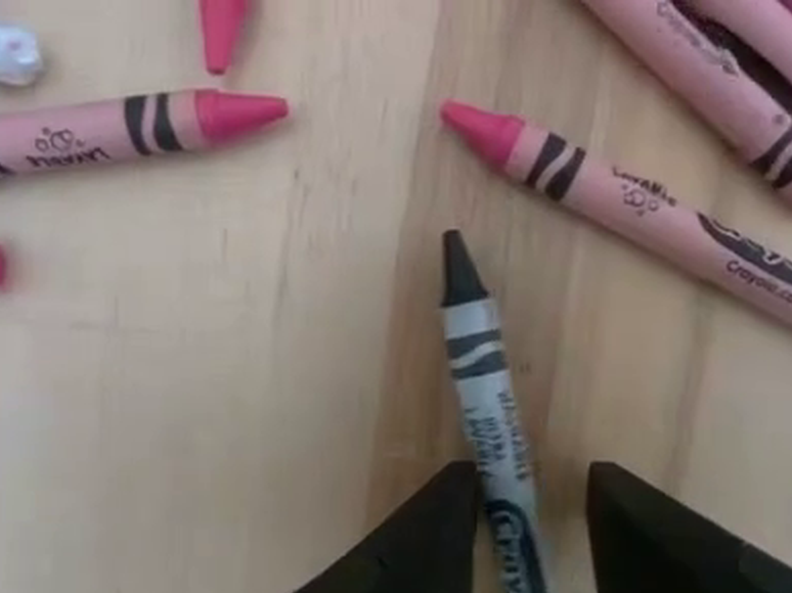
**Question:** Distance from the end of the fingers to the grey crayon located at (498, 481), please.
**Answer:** 1.3 cm

